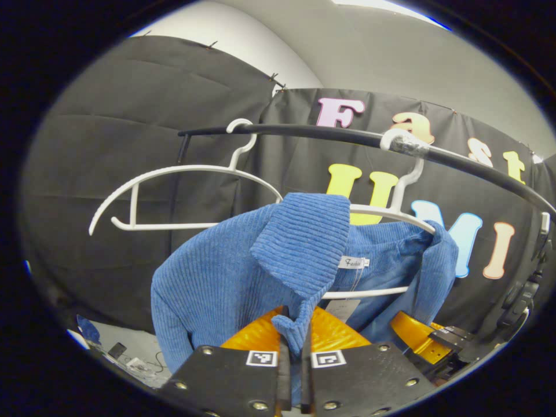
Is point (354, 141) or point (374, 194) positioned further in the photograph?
point (374, 194)

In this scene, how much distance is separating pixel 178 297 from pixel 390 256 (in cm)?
25.6

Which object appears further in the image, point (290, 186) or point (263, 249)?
point (290, 186)

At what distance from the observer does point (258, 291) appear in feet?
0.50

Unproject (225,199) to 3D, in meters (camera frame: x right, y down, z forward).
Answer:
(-0.305, -0.059, 1.042)

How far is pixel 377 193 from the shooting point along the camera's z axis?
75.0 cm

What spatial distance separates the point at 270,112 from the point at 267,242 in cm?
130.1

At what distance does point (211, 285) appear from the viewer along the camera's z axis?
14.9 centimetres

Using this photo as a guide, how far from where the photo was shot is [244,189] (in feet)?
3.46

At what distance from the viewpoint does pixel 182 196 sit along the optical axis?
0.87 meters

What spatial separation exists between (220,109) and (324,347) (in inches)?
47.93

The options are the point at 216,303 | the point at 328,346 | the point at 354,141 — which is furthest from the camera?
the point at 354,141

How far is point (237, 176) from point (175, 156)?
40.3 centimetres

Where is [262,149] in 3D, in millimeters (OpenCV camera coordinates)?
(-100, -404, 1066)

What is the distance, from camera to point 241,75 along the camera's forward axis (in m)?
0.95

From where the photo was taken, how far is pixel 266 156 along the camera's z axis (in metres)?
1.04

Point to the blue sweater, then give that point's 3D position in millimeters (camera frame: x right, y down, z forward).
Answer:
(220,277), at (-53, 70, 150)

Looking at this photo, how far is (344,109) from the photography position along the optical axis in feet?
3.06
